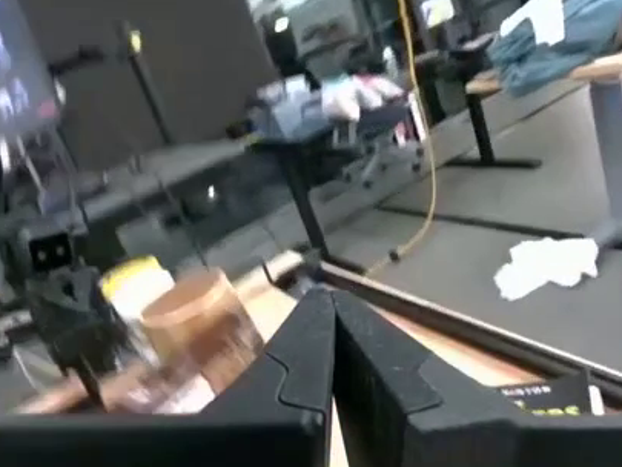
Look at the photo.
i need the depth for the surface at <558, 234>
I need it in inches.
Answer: Roughly 91.0 in.
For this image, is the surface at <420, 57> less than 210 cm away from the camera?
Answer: No.
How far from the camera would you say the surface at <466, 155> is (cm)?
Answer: Roughly 372.2 cm.
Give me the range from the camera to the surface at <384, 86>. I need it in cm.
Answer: Roughly 254.7 cm.
